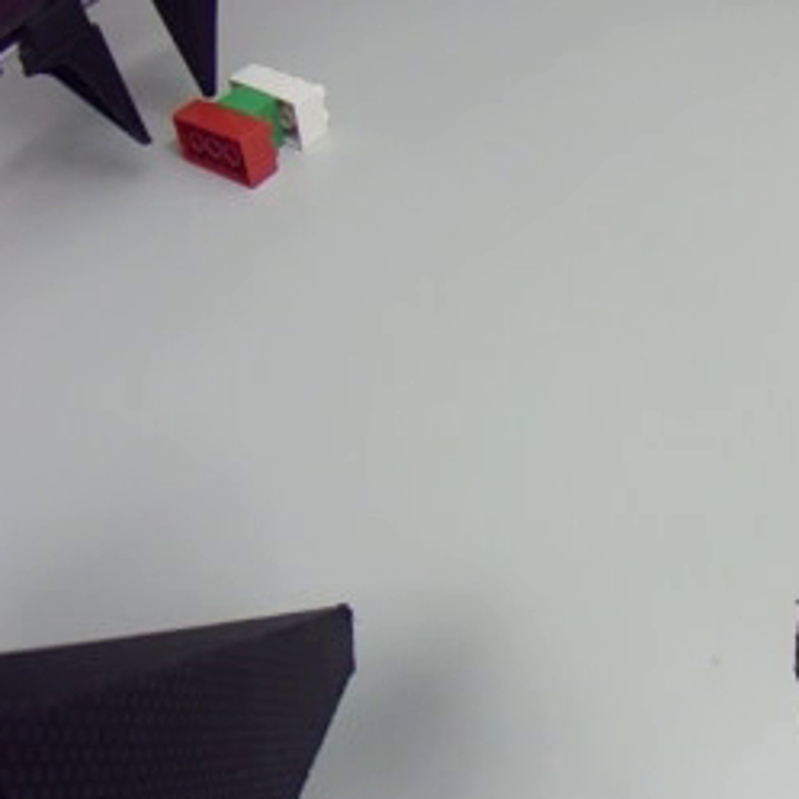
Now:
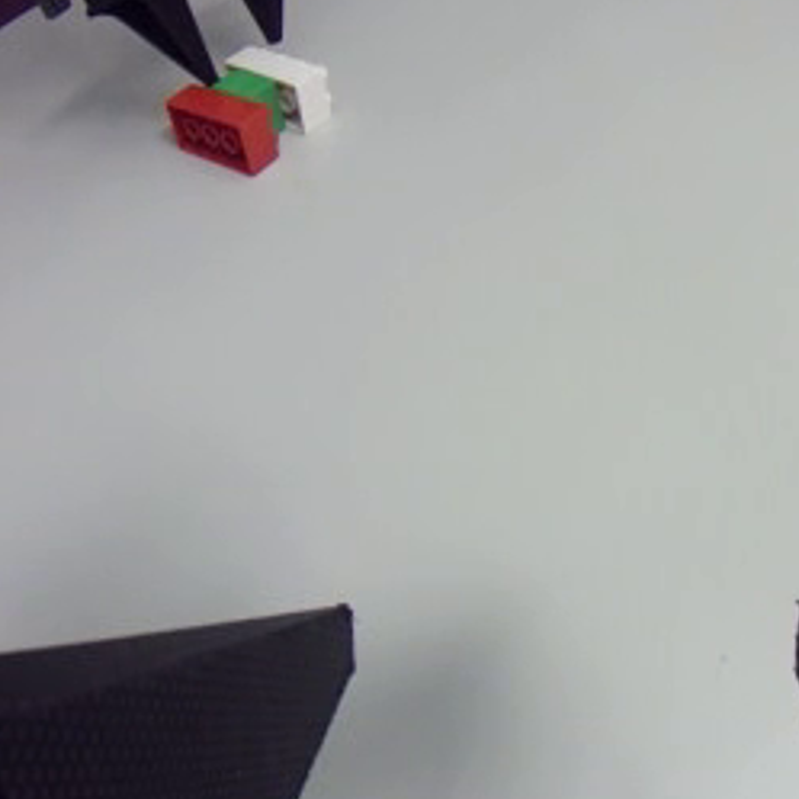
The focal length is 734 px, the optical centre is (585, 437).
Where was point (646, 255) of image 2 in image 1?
[636, 271]
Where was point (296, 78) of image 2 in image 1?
[296, 96]
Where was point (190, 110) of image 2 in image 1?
[195, 123]
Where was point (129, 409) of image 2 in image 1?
[130, 419]
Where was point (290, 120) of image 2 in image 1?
[289, 136]
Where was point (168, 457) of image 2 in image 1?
[169, 467]
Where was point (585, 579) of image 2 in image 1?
[580, 585]
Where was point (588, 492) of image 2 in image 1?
[582, 501]
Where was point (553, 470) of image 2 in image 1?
[548, 479]
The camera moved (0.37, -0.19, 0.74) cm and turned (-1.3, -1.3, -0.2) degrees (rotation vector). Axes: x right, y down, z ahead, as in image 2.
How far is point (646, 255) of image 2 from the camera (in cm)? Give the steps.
Same point in image 1: (636, 271)
Lens distortion: small
With the camera's turn undone = (636, 271) rotated by (1.3, 1.3, 0.2) degrees = (654, 253)
Shift in x = 654 - 646 = 8 px, too small to triangulate
Depth by eye: about 29.6 cm
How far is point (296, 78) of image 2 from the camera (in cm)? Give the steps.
Same point in image 1: (296, 96)
Lens distortion: too large to triangulate
Depth by eye: about 31.2 cm
